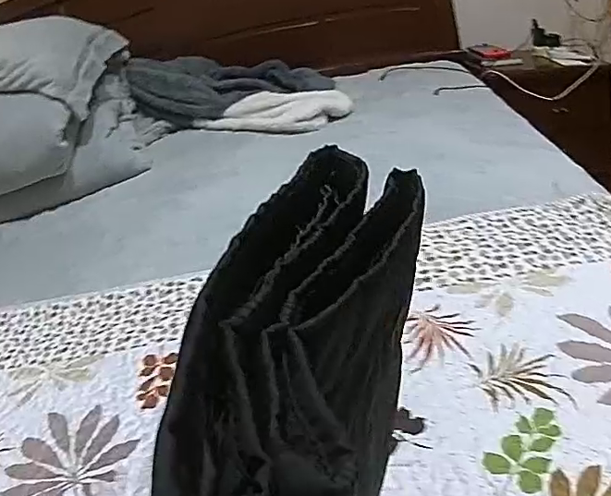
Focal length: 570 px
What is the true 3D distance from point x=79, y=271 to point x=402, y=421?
Going straight from point x=79, y=271 to point x=402, y=421 covers 67.6 centimetres.

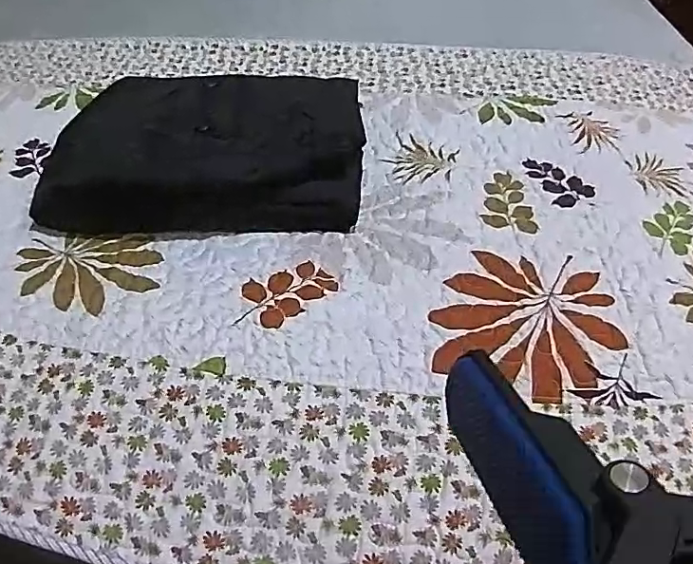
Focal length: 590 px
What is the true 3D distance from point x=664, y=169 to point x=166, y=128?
Going straight from point x=664, y=169 to point x=166, y=128 covers 57.5 centimetres.

